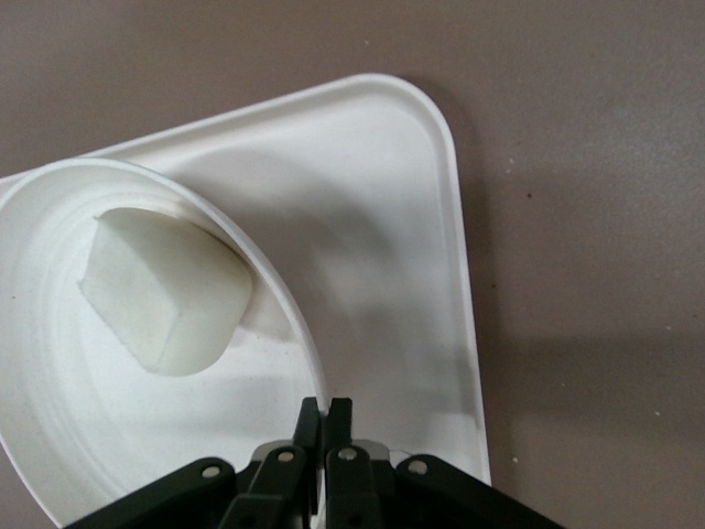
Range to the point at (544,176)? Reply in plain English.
Roughly 15 centimeters.
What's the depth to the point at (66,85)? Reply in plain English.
The camera is 23 centimeters from the point at (66,85).
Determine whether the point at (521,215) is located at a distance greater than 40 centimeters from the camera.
no
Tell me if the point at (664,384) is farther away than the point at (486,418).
no
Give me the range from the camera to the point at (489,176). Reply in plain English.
I'd estimate 16 centimeters.
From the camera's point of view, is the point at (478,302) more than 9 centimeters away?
yes
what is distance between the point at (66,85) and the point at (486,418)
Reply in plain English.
Around 27 centimeters.
